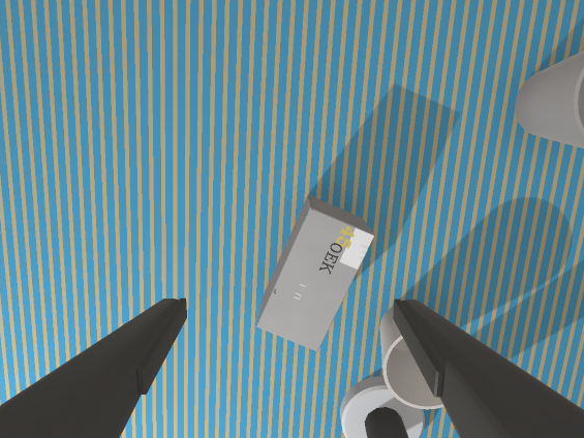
- Is the separation between the box at (x=314, y=273) and the camera under 27 in? Answer yes or no.
= yes
- Is the separation between pixel (x=402, y=104) and the camera under 37 in? Answer yes or no.
= yes
- Is the separation between the cup at (x=558, y=96) and the camera under 6 in? Answer yes or no.
= no
- Is the separation between pixel (x=88, y=14) and the camera under 9 in? Answer yes or no.
= no
- Is the separation between pixel (x=542, y=138) and the camera under 9 in? Answer yes or no.
= no
- Is the separation between pixel (x=337, y=65) and the camera under 20 in? Answer yes or no.
= yes
- Range to pixel (x=307, y=372) in inches?
= 18.5
- Distance of pixel (x=82, y=7) from the lens in inches?
= 15.6
